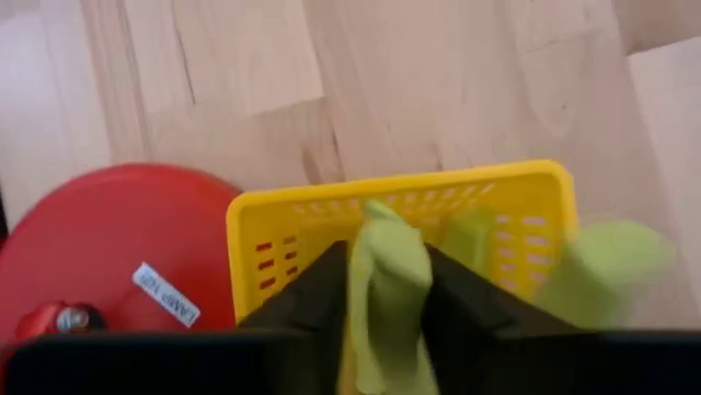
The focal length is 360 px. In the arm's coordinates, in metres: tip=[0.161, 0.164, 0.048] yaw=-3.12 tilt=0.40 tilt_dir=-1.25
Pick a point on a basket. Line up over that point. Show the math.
Basket: at (250, 236)
Spot straight below the gripper: (382, 255)
Offset right in the picture ≈ -0.042 m
Offset up in the picture ≈ 0.005 m
Picture right, in the arm's axes = (cos(yaw), sin(yaw)) = (cos(-3.12), sin(-3.12)) = (-1.000, -0.022)
Picture up, in the arm's axes = (-sin(yaw), cos(yaw)) = (0.022, -1.000)
Move = offset right × picture right + offset up × picture up = -0.042 × (-1.000, -0.022) + 0.005 × (0.022, -1.000) = (0.042, -0.004) m
New position = tip + move = (0.161, 0.164) + (0.042, -0.004) = (0.203, 0.160) m
Length of the move = √(0.042² + (-0.004)²) = 0.042 m
Lined up before the move (within 0.02 m)? 0.042 ≥ 0.02, so no
